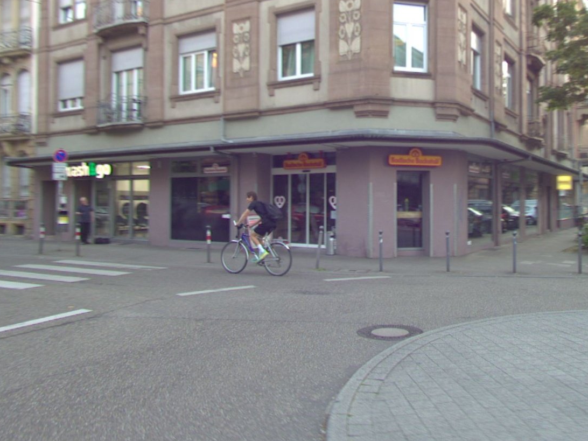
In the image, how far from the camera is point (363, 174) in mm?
14378

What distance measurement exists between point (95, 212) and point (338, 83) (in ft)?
37.4

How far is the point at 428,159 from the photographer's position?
14397 mm

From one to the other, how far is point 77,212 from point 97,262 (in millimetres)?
5825

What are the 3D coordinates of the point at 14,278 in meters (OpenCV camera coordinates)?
(-6.01, 1.19, 12.50)

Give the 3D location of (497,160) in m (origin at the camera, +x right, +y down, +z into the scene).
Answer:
(7.03, -1.98, 17.77)

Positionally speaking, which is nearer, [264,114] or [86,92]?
[264,114]

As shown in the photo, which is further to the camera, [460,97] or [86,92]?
[86,92]

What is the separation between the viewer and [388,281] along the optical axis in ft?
35.7

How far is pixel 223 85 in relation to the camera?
1739cm

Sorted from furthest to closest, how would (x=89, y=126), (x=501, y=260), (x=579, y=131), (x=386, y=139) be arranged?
(x=579, y=131), (x=89, y=126), (x=501, y=260), (x=386, y=139)

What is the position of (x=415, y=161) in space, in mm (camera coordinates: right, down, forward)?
(3333, -1559, 14300)

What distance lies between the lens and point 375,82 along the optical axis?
14.2m

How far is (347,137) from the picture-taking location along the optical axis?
13320 mm

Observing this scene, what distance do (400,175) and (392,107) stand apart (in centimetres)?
184

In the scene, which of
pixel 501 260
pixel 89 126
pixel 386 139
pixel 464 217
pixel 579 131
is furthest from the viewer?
pixel 579 131

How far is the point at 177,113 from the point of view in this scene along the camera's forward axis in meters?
18.8

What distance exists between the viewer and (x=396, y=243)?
14476 millimetres

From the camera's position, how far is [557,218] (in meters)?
28.5

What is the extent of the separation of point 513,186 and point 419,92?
8780 millimetres

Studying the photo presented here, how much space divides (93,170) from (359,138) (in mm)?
11497

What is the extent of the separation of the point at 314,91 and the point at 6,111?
1727 cm
